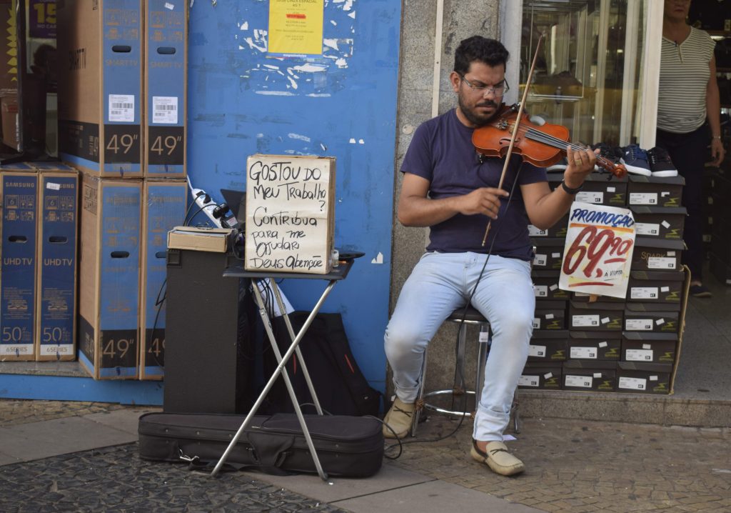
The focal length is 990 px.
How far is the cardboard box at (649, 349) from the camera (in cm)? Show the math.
Edges: (621, 346), (677, 348)
True size across the view ≈ 27.4 cm
Size in pixels = √((677 - 621)² + (348 - 346)²) = 56 px
Depth = focal length × true size / size in pixels = 990 × 27.4 / 56 = 484.4 cm
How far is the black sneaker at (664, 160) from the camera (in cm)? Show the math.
Edges: (650, 169), (677, 169)
True size across the view ≈ 12.8 cm
Size in pixels = 677 - 650 = 27 px
Depth = focal length × true size / size in pixels = 990 × 12.8 / 27 = 469.3 cm
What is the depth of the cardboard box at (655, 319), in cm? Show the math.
Edges: (623, 316), (680, 318)
True size across the view ≈ 27.6 cm
Size in pixels = √((680 - 623)² + (318 - 316)²) = 57 px
Depth = focal length × true size / size in pixels = 990 × 27.6 / 57 = 479.4 cm
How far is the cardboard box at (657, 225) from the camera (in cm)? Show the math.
Edges: (632, 214), (686, 215)
True size across the view ≈ 25.7 cm
Size in pixels = √((686 - 632)² + (215 - 214)²) = 54 px
Depth = focal length × true size / size in pixels = 990 × 25.7 / 54 = 471.2 cm
